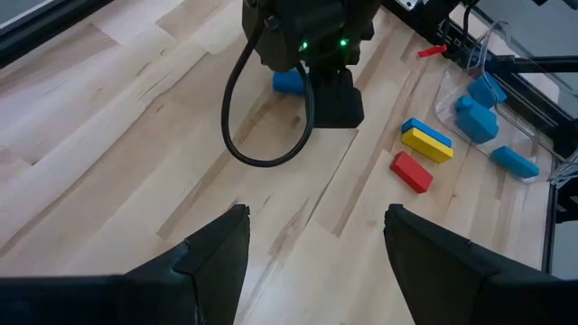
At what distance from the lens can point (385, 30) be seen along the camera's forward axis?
0.53 metres

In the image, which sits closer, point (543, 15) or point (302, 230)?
point (302, 230)

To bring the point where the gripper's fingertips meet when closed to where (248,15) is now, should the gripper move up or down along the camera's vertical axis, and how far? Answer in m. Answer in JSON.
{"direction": "up", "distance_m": 0.141}

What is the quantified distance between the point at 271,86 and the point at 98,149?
221mm

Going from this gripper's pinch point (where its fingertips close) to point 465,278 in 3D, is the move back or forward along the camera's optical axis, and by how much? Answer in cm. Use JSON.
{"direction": "back", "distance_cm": 4.7}

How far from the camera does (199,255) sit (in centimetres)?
6.6

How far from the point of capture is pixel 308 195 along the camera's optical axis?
366 mm

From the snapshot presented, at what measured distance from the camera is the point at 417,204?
41.8cm

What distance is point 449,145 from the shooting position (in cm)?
44.4

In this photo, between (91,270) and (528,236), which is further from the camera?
(528,236)

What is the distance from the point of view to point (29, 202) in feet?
0.88

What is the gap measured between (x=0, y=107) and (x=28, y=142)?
0.147 feet

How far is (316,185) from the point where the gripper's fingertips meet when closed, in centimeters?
26.6

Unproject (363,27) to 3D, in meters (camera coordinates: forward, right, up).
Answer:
(0.267, 0.066, 0.126)

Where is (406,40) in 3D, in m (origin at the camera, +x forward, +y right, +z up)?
(0.539, 0.214, 0.232)

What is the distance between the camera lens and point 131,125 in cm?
32.4

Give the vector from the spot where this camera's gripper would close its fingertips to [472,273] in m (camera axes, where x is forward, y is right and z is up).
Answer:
(-0.049, 0.028, -0.004)

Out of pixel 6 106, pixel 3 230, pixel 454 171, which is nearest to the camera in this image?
pixel 3 230

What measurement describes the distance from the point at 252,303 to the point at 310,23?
0.27 meters

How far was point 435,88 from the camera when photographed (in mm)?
520

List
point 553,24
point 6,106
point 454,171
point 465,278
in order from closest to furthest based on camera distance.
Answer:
1. point 465,278
2. point 6,106
3. point 454,171
4. point 553,24

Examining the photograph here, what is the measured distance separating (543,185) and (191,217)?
1.983ft

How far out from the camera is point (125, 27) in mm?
361

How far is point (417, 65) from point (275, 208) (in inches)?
15.03

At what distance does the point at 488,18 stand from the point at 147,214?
0.77m

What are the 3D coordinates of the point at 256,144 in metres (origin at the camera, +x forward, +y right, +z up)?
(0.367, -0.043, 0.025)

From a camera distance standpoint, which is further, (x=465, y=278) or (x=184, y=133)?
(x=184, y=133)
